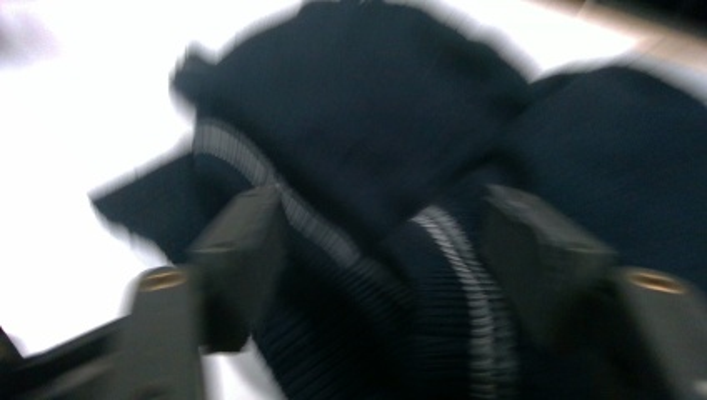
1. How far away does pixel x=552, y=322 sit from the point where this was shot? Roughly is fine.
7 cm
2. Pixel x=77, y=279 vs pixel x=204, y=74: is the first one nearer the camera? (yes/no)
yes
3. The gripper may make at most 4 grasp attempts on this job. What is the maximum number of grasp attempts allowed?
At most 4 grasp attempts are allowed.
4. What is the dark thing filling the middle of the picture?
A piece of dark navy fabric
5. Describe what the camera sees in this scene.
A dark navy fabric item with lines of pale stitching lies bunched up on a white surface. Dark gripper fingers with brass-coloured round fittings come in from the lower left and lower right. The picture is blurry, and a bit of tan shows in the top right corner.
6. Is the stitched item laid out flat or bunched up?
Bunched up
